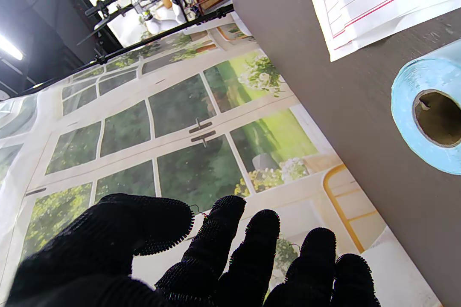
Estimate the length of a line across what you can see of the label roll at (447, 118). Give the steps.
Actual span ≈ 8.7 cm
Opposite edges: (447, 45), (447, 172)
Span in the image = 172 − 45 = 127 px
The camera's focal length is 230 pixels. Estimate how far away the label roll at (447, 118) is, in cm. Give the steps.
Distance = focal length × actual span ÷ span in the image = 230 × 8.7 ÷ 127 = 15.8 cm
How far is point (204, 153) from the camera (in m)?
0.609
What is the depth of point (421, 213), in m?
0.321
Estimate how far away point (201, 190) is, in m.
0.544
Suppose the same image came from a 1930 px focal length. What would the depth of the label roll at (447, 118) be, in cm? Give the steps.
Distance = focal length × actual span ÷ span in the image = 1930 × 8.7 ÷ 127 = 132.2 cm
